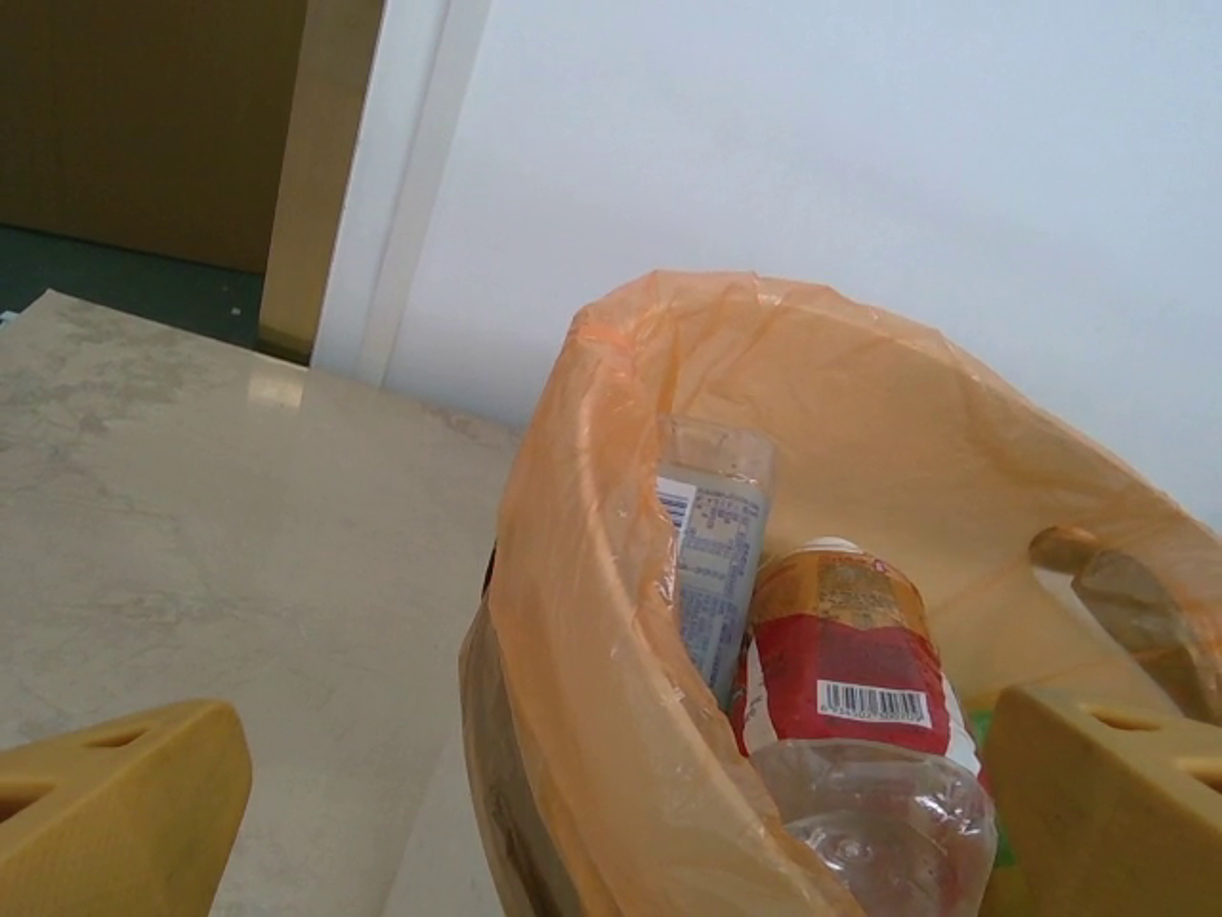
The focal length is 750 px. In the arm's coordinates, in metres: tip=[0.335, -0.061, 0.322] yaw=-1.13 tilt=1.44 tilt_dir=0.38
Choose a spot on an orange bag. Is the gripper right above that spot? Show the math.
Orange bag: at (621, 803)
Where the gripper would land: below the image
Error right in the image: about 0.012 m
Error up in the image: about 0.006 m
Image right, in the arm's axes = (cos(yaw), sin(yaw)) = (cos(-1.13), sin(-1.13)) = (0.427, -0.904)
Image up, in the arm's axes = (-sin(yaw), cos(yaw)) = (0.904, 0.427)
Move = error right * image right + error up * image up = 0.012 * (0.427, -0.904) + 0.006 * (0.904, 0.427) = (0.011, -0.008) m
New position = tip + move = (0.335, -0.061) + (0.011, -0.008) = (0.346, -0.069) m
Length of the move = sqrt(0.011^2 + (-0.008)^2) = 0.014 m
Lined up (within 0.02 m)? 0.014 < 0.02, so yes
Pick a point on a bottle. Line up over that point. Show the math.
Bottle: at (846, 717)
Where the gripper would land: below the image
Error right in the image: about 0.075 m
Error up in the image: about 0.048 m
Image right, in the arm's axes = (cos(yaw), sin(yaw)) = (cos(-1.13), sin(-1.13)) = (0.427, -0.904)
Image up, in the arm's axes = (-sin(yaw), cos(yaw)) = (0.904, 0.427)
Move = error right * image right + error up * image up = 0.075 * (0.427, -0.904) + 0.048 * (0.904, 0.427) = (0.075, -0.047) m
New position = tip + move = (0.335, -0.061) + (0.075, -0.047) = (0.410, -0.108) m
Length of the move = sqrt(0.075^2 + (-0.047)^2) = 0.089 m
Already lined up (within 0.02 m)? 0.089 >= 0.02, so no
